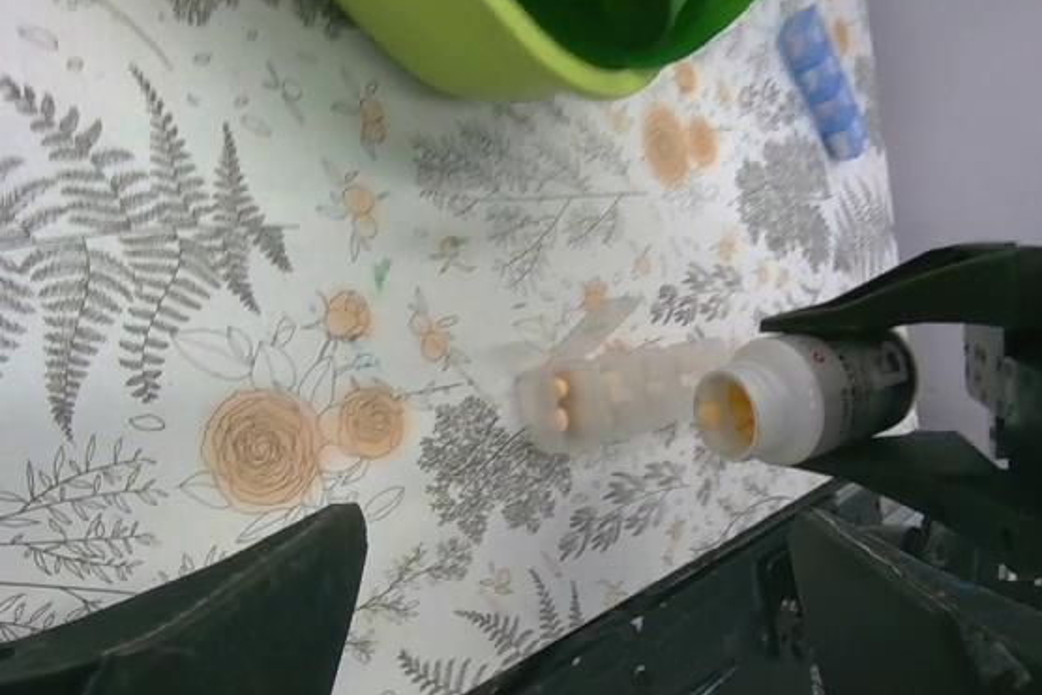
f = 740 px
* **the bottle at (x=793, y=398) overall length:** 8.8 centimeters
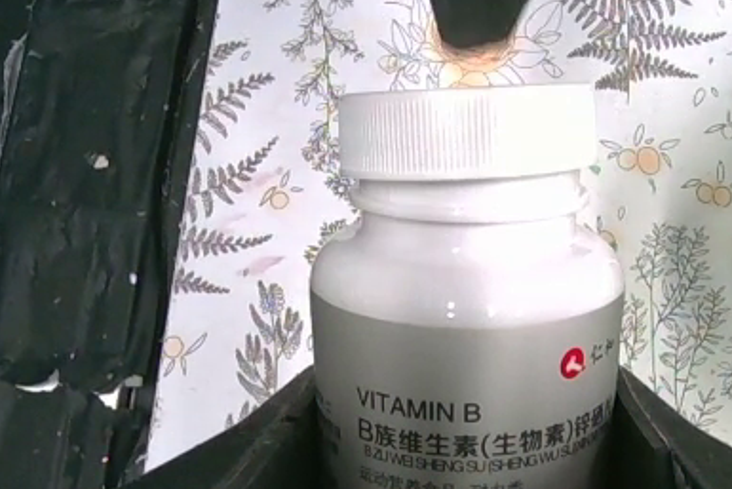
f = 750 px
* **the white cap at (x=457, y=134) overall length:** 3.7 centimeters
